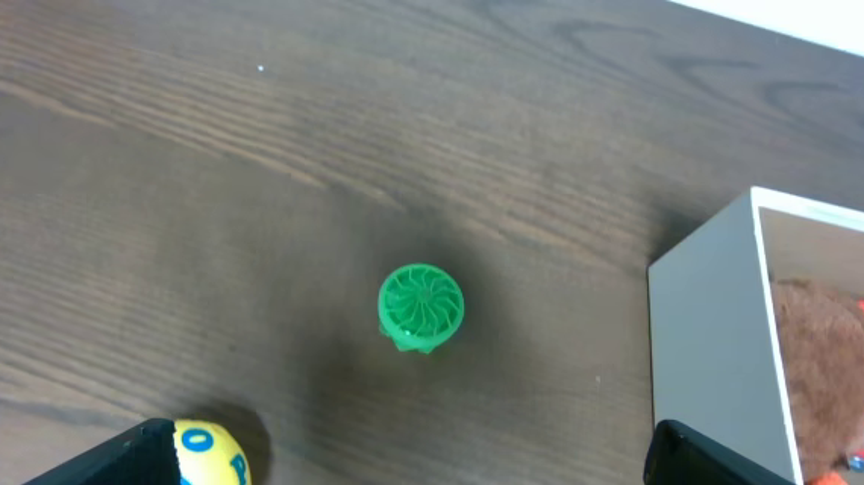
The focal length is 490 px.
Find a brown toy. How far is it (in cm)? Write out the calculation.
Location: (831, 341)
Opposite edges: (823, 287), (850, 452)
Size in the image = √((850 − 823)² + (452 − 287)²) = 167 px
Real size ≈ 8.7 cm
Distance = focal length × real size / size in the image = 490 × 8.7 / 167 = 25.5 cm
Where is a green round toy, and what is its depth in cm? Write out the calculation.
Location: (420, 294)
Opposite edges: (388, 276), (448, 336)
Size in the image = √((448 − 388)² + (336 − 276)²) = 85 px
Real size ≈ 5.1 cm
Distance = focal length × real size / size in the image = 490 × 5.1 / 85 = 29.4 cm
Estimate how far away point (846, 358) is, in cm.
25.7
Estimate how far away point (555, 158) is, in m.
0.392
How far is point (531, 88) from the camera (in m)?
0.423
